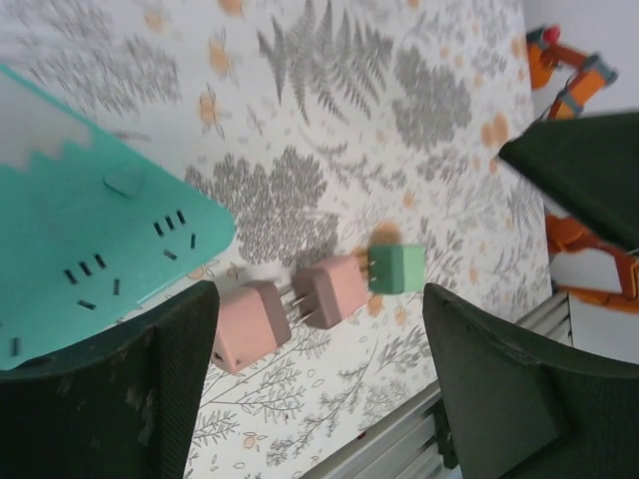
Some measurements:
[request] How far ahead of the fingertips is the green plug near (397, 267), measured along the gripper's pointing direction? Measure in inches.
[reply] approx. 4.2 inches
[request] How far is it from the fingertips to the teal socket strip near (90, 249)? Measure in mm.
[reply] approx. 99 millimeters
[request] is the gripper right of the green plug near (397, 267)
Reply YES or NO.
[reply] NO
